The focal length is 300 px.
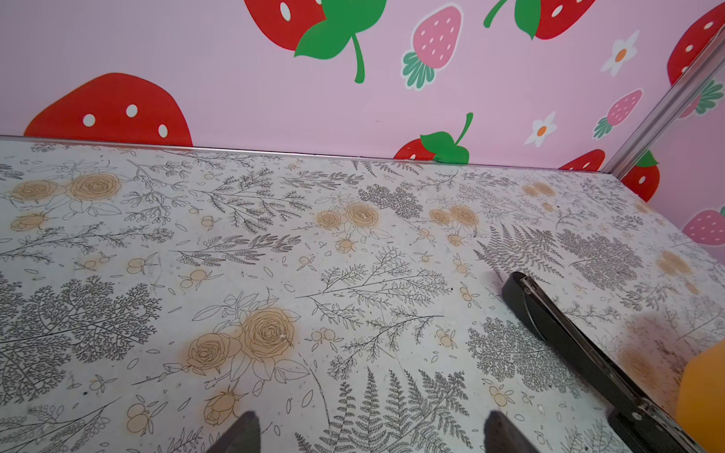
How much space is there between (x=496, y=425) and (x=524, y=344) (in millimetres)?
240

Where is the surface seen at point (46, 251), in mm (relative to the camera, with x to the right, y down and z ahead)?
(-246, 19, 246)

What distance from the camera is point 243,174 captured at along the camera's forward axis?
0.365 meters

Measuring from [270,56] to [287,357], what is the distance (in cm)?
31.6

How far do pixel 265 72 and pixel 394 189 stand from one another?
20.4 centimetres

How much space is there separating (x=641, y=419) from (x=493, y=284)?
0.511 ft

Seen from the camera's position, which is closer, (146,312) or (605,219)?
(146,312)

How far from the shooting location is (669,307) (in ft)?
1.214

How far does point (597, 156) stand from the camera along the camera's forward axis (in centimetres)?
65.7

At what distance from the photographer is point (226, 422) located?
0.188m

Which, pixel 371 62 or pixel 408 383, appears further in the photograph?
pixel 371 62

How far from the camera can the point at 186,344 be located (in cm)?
21.7

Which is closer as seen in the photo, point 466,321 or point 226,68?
point 466,321

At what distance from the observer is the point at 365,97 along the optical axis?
17.05 inches

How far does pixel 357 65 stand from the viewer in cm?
40.4

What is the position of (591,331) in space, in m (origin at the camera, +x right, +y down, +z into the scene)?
(0.249, 0.107, 0.311)

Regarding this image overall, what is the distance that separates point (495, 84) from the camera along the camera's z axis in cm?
47.7

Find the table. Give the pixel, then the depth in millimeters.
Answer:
(94, 251), 255 millimeters
